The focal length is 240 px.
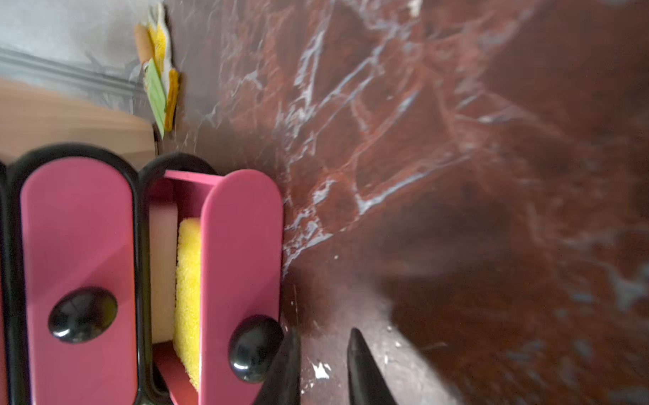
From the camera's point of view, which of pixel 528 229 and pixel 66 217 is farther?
pixel 66 217

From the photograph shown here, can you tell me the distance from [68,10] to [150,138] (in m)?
0.265

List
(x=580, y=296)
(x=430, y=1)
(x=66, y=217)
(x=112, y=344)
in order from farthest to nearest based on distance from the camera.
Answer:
(x=112, y=344) > (x=66, y=217) > (x=430, y=1) > (x=580, y=296)

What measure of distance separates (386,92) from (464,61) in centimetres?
2.9

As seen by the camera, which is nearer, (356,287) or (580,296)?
(580,296)

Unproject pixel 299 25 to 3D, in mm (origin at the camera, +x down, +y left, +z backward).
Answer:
(-95, 14, -137)

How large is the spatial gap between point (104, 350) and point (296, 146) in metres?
0.186

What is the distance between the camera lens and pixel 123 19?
44.5 centimetres

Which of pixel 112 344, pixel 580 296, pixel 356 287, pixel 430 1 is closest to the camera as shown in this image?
pixel 580 296

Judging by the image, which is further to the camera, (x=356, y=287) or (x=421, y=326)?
(x=356, y=287)

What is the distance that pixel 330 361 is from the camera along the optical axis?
0.418ft

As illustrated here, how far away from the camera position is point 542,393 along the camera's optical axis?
0.222ft

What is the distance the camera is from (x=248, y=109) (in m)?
0.184

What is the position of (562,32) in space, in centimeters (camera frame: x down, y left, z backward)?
(-4.1, -6.2, -6.3)

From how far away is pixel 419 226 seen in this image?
91 millimetres

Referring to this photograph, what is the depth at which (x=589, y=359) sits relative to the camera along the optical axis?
2.41 inches

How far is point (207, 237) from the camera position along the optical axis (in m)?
0.116

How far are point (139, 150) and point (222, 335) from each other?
396 millimetres

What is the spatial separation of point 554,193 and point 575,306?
28 millimetres

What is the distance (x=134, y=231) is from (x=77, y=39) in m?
0.590

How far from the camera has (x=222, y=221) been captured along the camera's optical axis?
0.394 feet

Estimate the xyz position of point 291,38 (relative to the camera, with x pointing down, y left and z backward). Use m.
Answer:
(-0.092, 0.020, -0.143)

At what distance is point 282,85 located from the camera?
15.1 cm
